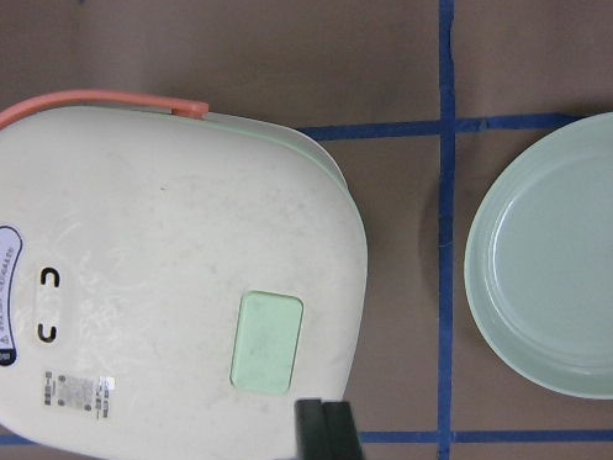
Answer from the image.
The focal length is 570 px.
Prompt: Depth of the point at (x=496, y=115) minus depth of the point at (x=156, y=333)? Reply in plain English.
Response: The point at (x=496, y=115) is more remote from the camera than the point at (x=156, y=333) by 15.5 cm.

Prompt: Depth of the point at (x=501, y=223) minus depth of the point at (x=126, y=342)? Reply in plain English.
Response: The point at (x=501, y=223) is more remote from the camera than the point at (x=126, y=342) by 15.7 cm.

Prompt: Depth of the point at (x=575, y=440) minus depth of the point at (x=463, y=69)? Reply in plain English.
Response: The point at (x=575, y=440) is more remote from the camera than the point at (x=463, y=69) by 6.0 cm.

